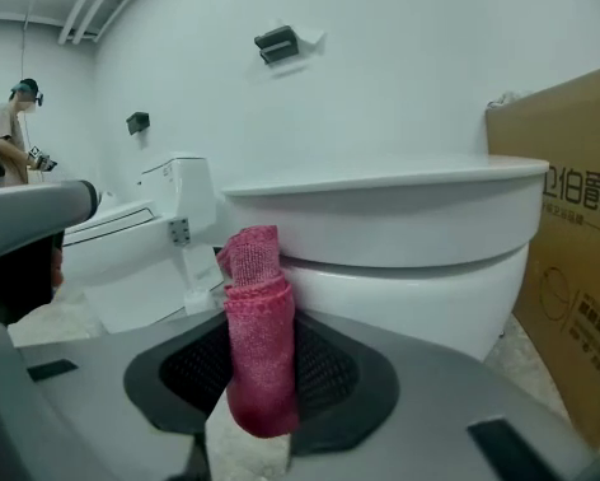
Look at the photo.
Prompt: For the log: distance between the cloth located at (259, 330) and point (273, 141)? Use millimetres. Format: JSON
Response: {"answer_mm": 865}

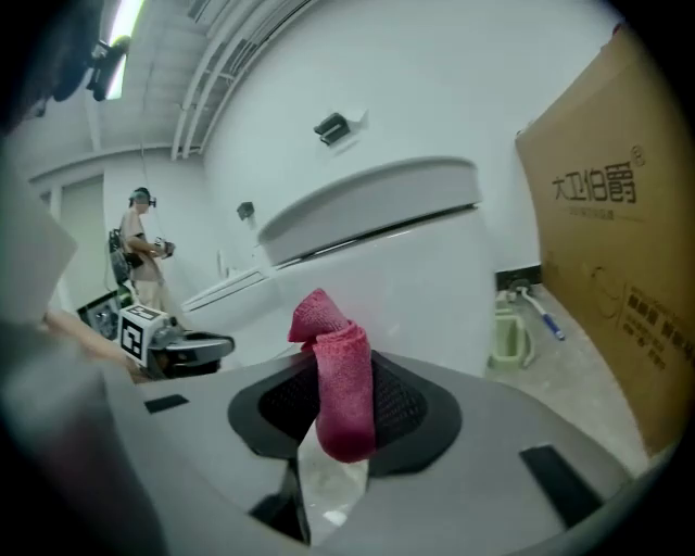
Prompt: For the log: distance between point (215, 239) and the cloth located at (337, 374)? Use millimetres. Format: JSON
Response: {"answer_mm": 2683}

